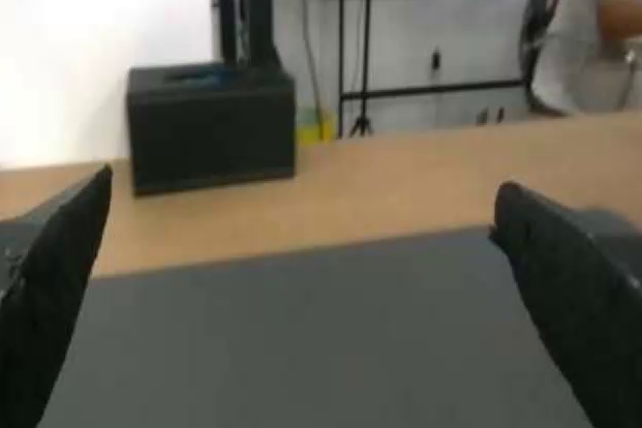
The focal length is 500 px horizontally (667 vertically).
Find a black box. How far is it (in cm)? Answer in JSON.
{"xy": [210, 123], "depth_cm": 58.3}
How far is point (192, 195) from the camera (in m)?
0.590
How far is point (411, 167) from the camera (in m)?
0.647
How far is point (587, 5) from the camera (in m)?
1.979
